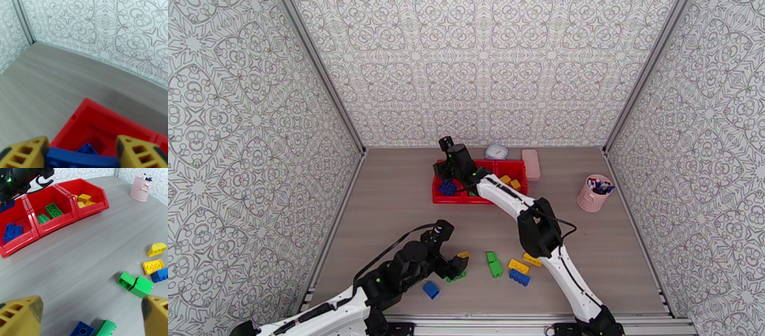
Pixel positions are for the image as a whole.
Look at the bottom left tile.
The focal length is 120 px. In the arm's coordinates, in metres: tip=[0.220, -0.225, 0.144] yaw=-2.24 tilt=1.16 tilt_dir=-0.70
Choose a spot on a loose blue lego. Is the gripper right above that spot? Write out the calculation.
Loose blue lego: pixel (82, 330)
Where the gripper would land: (85, 317)
Offset right in the image: about -0.007 m
Offset up in the image: about -0.027 m
Image right, in the arm's axes = (cos(yaw), sin(yaw)) = (cos(-2.24), sin(-2.24)) = (-0.620, -0.784)
Image up, in the arm's axes = (-sin(yaw), cos(yaw)) = (0.784, -0.620)
Move = offset right * image right + offset up * image up = -0.007 * (-0.620, -0.784) + (-0.027) * (0.784, -0.620) = (-0.017, 0.022) m
Goal = tip + move = (0.220, -0.225) + (-0.017, 0.022) = (0.203, -0.203) m
Distance to move = sqrt((-0.017)^2 + 0.022^2) = 0.028 m
Lined up (within 0.02 m)? 0.028 >= 0.02, so no
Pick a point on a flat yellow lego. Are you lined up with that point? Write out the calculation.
Flat yellow lego: pixel (153, 266)
Where the gripper would land: (85, 317)
Offset right in the image: about 0.175 m
Offset up in the image: about 0.113 m
Image right, in the arm's axes = (cos(yaw), sin(yaw)) = (cos(-2.24), sin(-2.24)) = (-0.620, -0.784)
Image up, in the arm's axes = (-sin(yaw), cos(yaw)) = (0.784, -0.620)
Move = offset right * image right + offset up * image up = 0.175 * (-0.620, -0.784) + 0.113 * (0.784, -0.620) = (-0.020, -0.207) m
Goal = tip + move = (0.220, -0.225) + (-0.020, -0.207) = (0.200, -0.432) m
Distance to move = sqrt((-0.020)^2 + (-0.207)^2) = 0.208 m
Lined up (within 0.02 m)? 0.208 >= 0.02, so no
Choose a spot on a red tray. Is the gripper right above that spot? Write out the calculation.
Red tray: pixel (57, 225)
Where the gripper would land: (85, 317)
Offset right in the image: about -0.082 m
Offset up in the image: about 0.213 m
Image right, in the arm's axes = (cos(yaw), sin(yaw)) = (cos(-2.24), sin(-2.24)) = (-0.620, -0.784)
Image up, in the arm's axes = (-sin(yaw), cos(yaw)) = (0.784, -0.620)
Move = offset right * image right + offset up * image up = -0.082 * (-0.620, -0.784) + 0.213 * (0.784, -0.620) = (0.218, -0.068) m
Goal = tip + move = (0.220, -0.225) + (0.218, -0.068) = (0.438, -0.293) m
Distance to move = sqrt(0.218^2 + (-0.068)^2) = 0.228 m
Lined up (within 0.02 m)? 0.228 >= 0.02, so no
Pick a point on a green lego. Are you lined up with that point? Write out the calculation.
Green lego: pixel (107, 327)
Where the gripper would land: (85, 317)
Offset right in the image: about 0.036 m
Offset up in the image: about -0.023 m
Image right, in the arm's axes = (cos(yaw), sin(yaw)) = (cos(-2.24), sin(-2.24)) = (-0.620, -0.784)
Image up, in the arm's axes = (-sin(yaw), cos(yaw)) = (0.784, -0.620)
Move = offset right * image right + offset up * image up = 0.036 * (-0.620, -0.784) + (-0.023) * (0.784, -0.620) = (-0.040, -0.014) m
Goal = tip + move = (0.220, -0.225) + (-0.040, -0.014) = (0.180, -0.239) m
Distance to move = sqrt((-0.040)^2 + (-0.014)^2) = 0.042 m
Lined up (within 0.02 m)? 0.042 >= 0.02, so no
